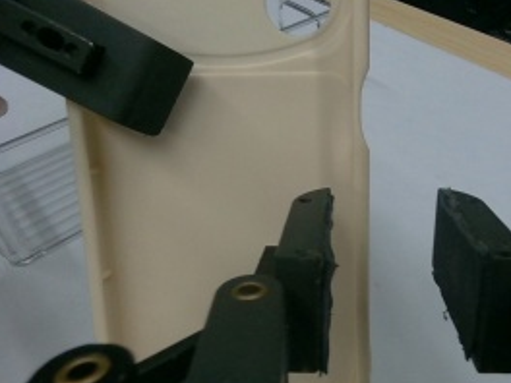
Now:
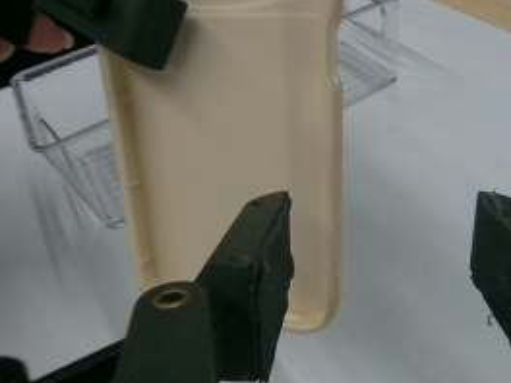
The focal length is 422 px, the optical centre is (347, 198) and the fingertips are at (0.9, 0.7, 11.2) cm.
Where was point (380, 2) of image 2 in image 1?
[316, 18]
